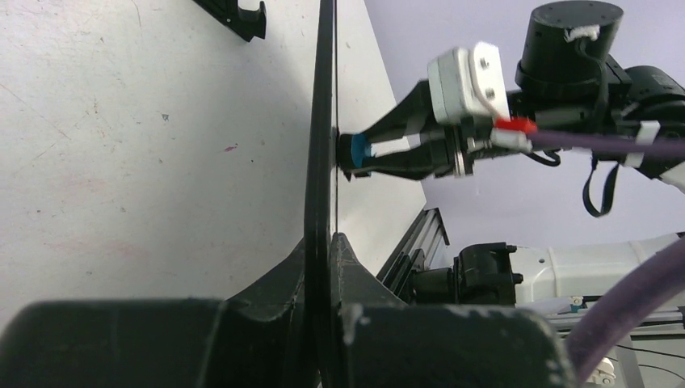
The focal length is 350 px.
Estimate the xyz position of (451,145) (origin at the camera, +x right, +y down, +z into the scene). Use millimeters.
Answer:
(86, -40, 268)

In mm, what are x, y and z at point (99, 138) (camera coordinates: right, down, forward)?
(-129, -32, 185)

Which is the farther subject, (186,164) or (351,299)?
(186,164)

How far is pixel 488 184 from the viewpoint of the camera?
74.0 centimetres

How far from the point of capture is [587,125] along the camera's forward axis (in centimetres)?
28.2

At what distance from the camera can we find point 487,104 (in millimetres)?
212

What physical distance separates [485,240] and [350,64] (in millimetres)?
487

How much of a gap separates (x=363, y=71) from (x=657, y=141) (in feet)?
1.397

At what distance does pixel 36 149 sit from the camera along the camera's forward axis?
0.159 m

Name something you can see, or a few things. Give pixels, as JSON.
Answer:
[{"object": "board", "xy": [325, 162]}]

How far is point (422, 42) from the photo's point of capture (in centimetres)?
71.0

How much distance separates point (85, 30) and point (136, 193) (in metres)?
0.094

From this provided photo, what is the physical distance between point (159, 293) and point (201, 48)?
18.4 centimetres

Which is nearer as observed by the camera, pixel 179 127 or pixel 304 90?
pixel 179 127

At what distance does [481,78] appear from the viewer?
211mm

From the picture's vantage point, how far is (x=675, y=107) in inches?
10.15

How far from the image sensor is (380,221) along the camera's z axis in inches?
19.64

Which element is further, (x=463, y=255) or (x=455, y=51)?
(x=463, y=255)
